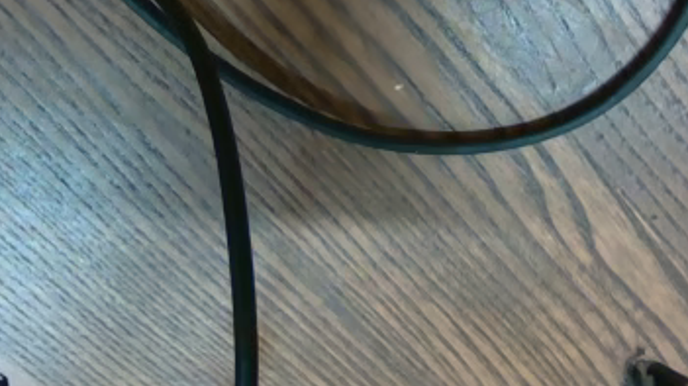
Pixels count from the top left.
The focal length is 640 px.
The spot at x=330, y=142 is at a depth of 15.9 cm.
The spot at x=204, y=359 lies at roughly 18.9 cm from the camera.
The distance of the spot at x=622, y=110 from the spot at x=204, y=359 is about 13.3 cm.
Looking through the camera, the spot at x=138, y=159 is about 15.9 cm away.
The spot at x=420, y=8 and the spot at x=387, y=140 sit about 3.2 cm from each other.
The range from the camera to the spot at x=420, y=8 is 14.5 cm.
